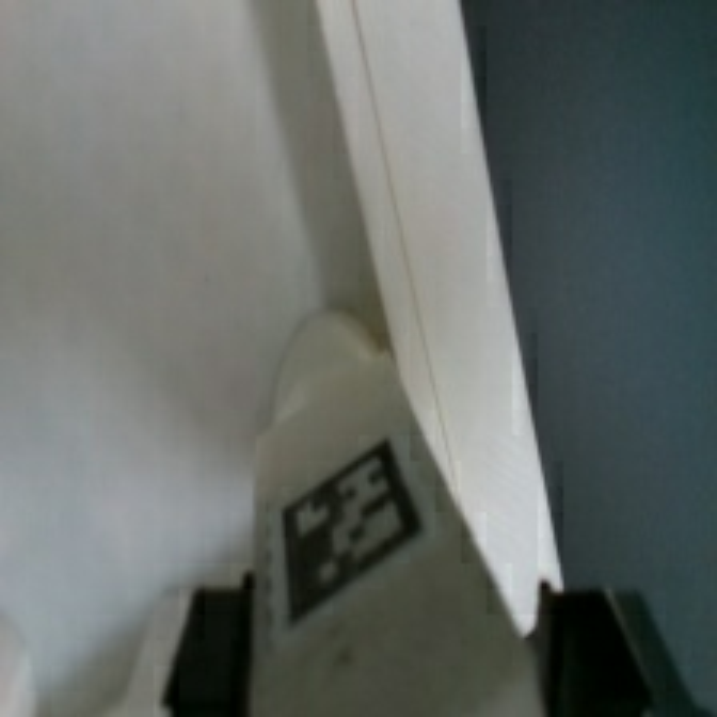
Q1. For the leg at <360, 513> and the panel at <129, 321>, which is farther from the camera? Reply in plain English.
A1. When the leg at <360, 513> and the panel at <129, 321> are compared by camera distance, the farther is the panel.

